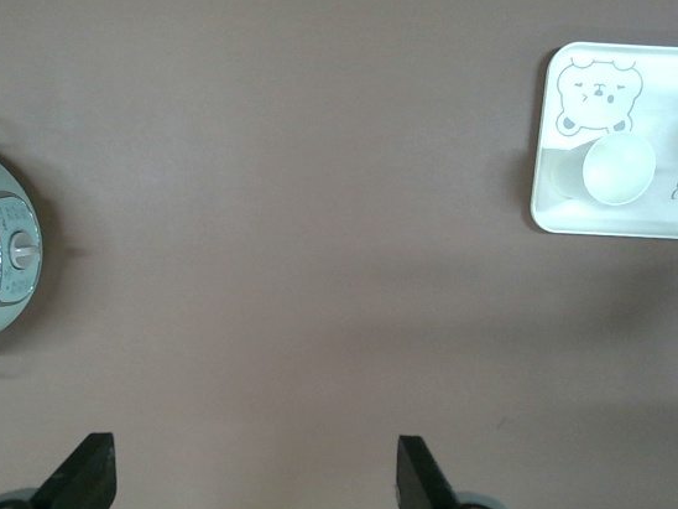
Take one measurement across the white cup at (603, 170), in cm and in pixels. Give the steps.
Real size ≈ 7.2 cm
Opposite edges: (603, 136), (603, 203)
Size in the image = 203 − 136 = 67 px
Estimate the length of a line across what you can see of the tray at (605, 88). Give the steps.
Real size ≈ 22.4 cm
Opposite edges: (603, 234), (612, 44)
Size in the image = √((612 − 603)² + (234 − 44)²) = 190 px
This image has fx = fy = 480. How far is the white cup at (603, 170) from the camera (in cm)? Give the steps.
Depth = focal length × real size / size in the image = 480 × 7.2 / 67 = 51.6 cm
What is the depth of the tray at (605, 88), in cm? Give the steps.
Depth = focal length × real size / size in the image = 480 × 22.4 / 190 = 56.6 cm
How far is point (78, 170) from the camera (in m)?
0.579
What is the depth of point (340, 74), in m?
0.565
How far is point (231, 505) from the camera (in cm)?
64.9
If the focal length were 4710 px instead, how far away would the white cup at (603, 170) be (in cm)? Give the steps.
Depth = focal length × real size / size in the image = 4710 × 7.2 / 67 = 506.1 cm
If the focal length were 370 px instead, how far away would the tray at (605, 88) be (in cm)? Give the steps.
Depth = focal length × real size / size in the image = 370 × 22.4 / 190 = 43.6 cm
